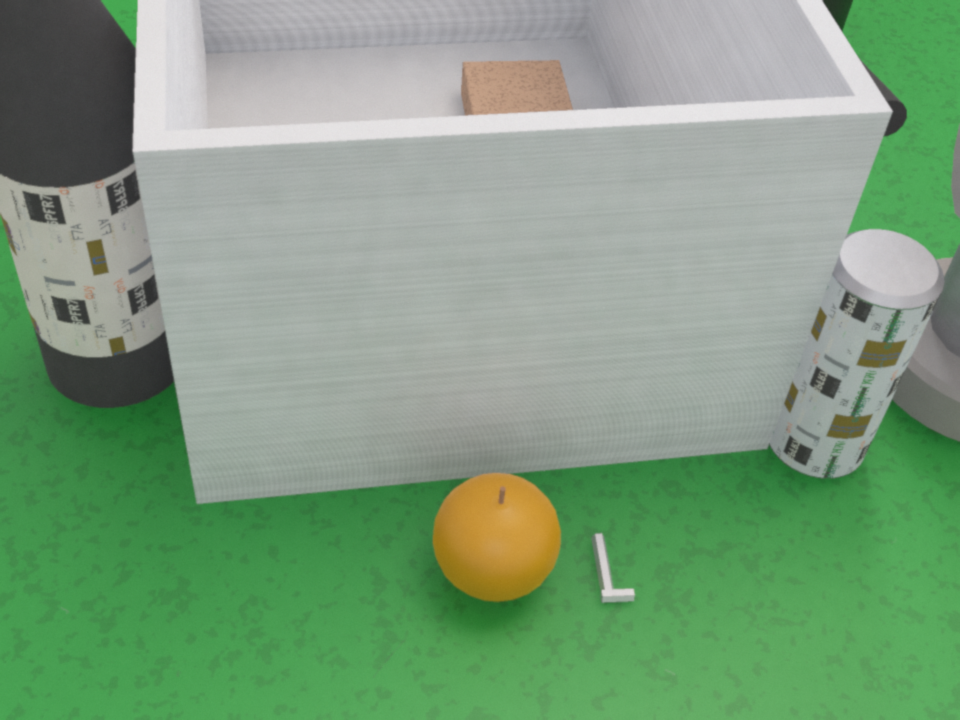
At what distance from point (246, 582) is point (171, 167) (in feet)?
0.713

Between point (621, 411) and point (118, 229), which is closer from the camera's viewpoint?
point (118, 229)

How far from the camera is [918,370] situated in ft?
2.185

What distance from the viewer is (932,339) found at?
0.679 meters

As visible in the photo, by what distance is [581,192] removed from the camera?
508 mm

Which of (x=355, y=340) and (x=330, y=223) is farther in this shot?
(x=355, y=340)

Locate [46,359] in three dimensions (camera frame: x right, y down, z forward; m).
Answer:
(-0.227, 0.000, 0.648)

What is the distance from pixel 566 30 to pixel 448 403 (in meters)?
0.419

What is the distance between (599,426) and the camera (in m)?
0.626

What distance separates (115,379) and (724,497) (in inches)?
12.64

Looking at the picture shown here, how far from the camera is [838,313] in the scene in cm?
57.4

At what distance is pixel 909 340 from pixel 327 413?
10.78 inches

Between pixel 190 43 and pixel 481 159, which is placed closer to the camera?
pixel 481 159

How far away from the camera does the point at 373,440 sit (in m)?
0.605

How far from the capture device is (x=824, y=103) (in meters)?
0.504

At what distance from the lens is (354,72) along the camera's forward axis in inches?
34.26

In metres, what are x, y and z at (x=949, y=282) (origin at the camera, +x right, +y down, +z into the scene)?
(0.253, -0.042, 0.667)
